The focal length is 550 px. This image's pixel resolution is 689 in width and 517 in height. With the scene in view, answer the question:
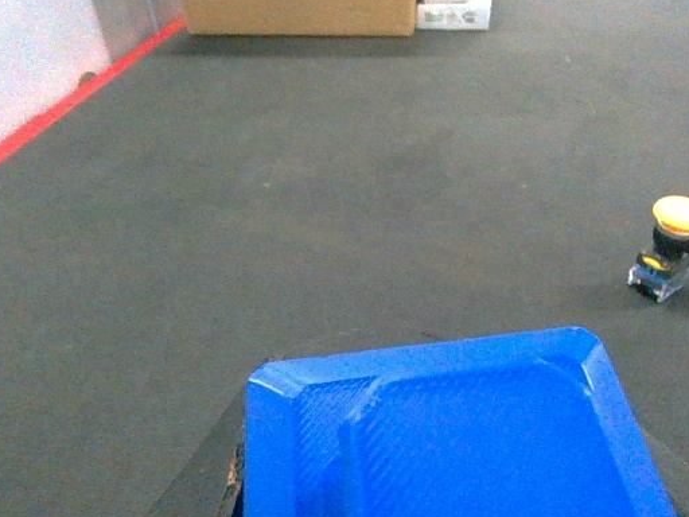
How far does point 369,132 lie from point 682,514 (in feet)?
2.240

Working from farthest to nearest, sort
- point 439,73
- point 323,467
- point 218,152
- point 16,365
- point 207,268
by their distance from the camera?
1. point 439,73
2. point 218,152
3. point 207,268
4. point 16,365
5. point 323,467

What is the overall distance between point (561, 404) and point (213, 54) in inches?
41.50

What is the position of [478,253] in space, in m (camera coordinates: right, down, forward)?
(0.124, -0.004, 0.497)

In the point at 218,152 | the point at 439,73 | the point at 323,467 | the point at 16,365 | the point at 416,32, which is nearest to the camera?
the point at 323,467

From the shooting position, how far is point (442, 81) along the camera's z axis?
845mm

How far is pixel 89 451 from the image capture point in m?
0.363

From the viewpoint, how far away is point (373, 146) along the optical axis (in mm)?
686

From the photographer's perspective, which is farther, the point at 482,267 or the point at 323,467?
the point at 482,267

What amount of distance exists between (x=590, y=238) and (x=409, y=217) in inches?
6.84

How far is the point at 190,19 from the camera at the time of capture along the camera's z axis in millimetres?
1073

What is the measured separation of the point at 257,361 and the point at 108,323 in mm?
141

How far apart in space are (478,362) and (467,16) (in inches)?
43.15

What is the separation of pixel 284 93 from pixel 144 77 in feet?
0.893

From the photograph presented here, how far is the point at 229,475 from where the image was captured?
6.9 centimetres

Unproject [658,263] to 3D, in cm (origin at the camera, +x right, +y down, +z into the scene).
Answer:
(24.2, 0.4, 40.9)

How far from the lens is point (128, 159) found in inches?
27.67

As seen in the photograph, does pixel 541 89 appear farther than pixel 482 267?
Yes

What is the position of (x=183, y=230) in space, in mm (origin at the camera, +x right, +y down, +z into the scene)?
(-165, -28, 562)

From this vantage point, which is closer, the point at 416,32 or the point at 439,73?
the point at 439,73

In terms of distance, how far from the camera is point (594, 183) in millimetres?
582

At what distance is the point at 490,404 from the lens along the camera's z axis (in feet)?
0.214

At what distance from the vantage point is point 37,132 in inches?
31.47
